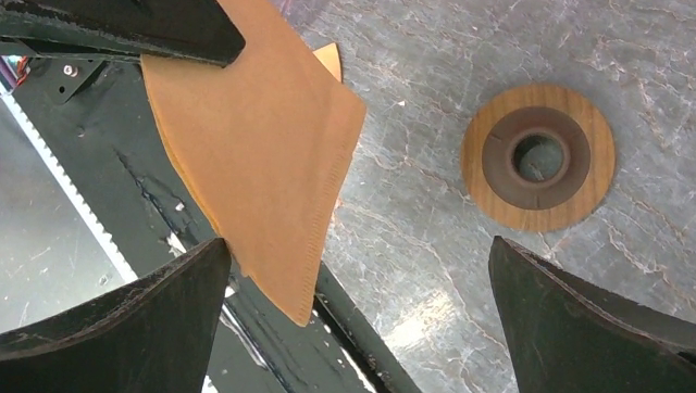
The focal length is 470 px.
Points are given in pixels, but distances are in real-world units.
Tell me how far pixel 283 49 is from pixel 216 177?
54 millimetres

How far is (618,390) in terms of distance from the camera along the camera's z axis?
0.074 meters

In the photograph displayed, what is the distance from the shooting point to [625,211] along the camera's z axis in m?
0.308

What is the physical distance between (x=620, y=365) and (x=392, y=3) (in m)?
0.321

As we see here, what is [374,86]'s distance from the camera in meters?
0.351

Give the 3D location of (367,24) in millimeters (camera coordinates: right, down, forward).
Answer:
(14, -130, 351)

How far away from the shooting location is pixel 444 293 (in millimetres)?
343

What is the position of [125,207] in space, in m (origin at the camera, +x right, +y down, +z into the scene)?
(-0.192, 0.010, 0.410)

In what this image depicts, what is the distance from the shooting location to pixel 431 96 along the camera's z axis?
340mm

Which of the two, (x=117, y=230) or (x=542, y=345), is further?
(x=117, y=230)

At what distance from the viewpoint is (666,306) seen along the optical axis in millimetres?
303

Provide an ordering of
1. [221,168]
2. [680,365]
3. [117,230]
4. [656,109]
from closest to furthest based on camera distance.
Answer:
[680,365] < [221,168] < [656,109] < [117,230]

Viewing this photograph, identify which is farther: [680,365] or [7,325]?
[7,325]

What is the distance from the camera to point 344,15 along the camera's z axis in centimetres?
35.5

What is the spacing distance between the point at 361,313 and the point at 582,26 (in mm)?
263

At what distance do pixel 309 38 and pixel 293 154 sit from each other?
0.730ft

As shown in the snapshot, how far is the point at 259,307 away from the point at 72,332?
12.32 inches

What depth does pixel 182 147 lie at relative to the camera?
152 mm

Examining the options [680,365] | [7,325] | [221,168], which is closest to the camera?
[680,365]

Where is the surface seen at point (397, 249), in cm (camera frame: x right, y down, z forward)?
(3.7, 4.0, 35.1)

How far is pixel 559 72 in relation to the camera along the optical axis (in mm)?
316

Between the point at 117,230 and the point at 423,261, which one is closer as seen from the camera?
the point at 423,261

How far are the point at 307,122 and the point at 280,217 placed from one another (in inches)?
1.44
